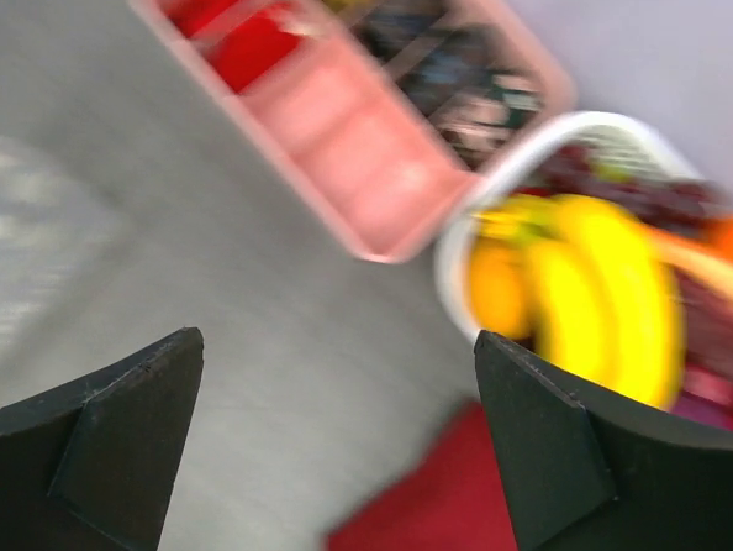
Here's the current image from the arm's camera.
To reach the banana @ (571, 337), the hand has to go right.
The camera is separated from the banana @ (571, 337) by 0.31 m.
